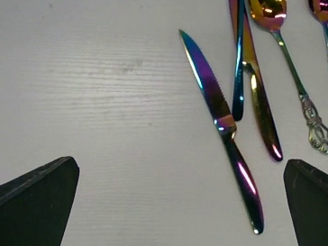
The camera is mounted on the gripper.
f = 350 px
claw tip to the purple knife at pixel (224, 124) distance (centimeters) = 20.2
